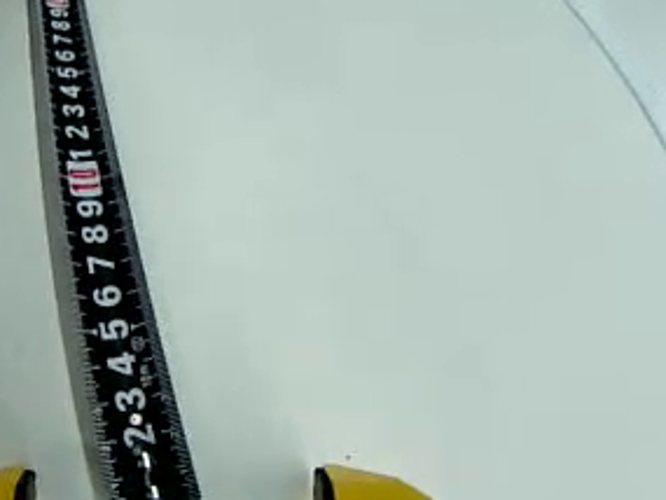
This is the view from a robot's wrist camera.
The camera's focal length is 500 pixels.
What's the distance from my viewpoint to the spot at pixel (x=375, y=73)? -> About 21.5cm
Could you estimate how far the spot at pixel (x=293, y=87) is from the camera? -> About 19.4cm
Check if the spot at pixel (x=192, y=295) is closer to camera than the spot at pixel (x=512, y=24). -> Yep
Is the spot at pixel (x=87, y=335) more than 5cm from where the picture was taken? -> Yep
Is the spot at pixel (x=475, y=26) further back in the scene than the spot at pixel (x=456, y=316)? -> Yep
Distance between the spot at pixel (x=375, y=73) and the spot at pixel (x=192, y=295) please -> About 13.2cm
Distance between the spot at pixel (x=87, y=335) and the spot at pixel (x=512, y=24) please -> About 30.2cm
